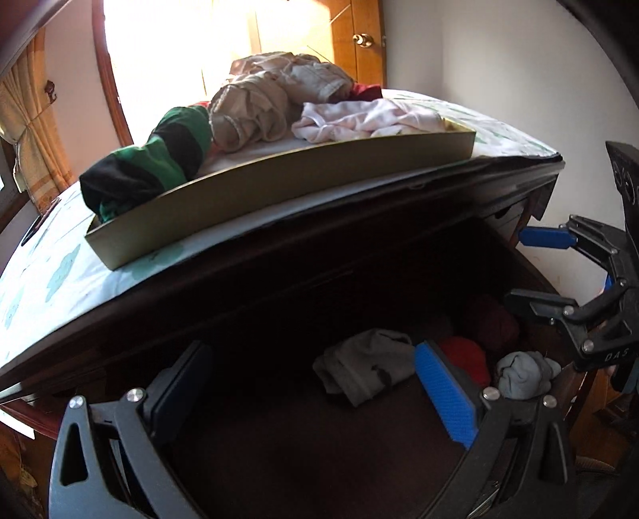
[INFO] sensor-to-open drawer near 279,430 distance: 0.18 meters
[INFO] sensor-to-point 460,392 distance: 0.07 meters
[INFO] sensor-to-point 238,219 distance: 0.13 meters
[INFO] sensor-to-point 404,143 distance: 0.14 meters
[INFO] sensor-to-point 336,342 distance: 0.24 meters
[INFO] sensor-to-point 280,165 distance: 0.12 meters
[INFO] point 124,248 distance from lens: 0.11 meters
